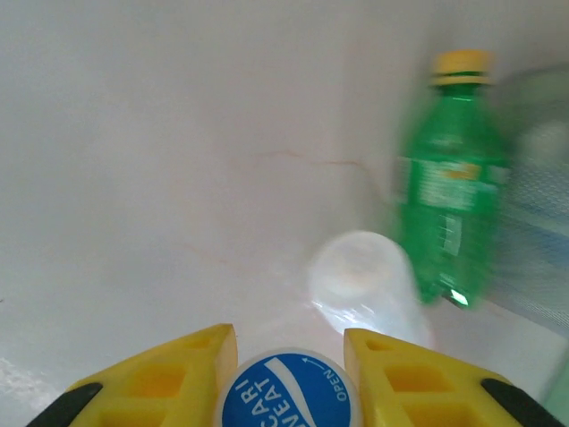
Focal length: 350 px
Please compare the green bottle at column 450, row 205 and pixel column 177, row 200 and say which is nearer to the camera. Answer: pixel column 177, row 200
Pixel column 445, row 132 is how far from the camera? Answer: 213 millimeters
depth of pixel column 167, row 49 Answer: 156 millimeters
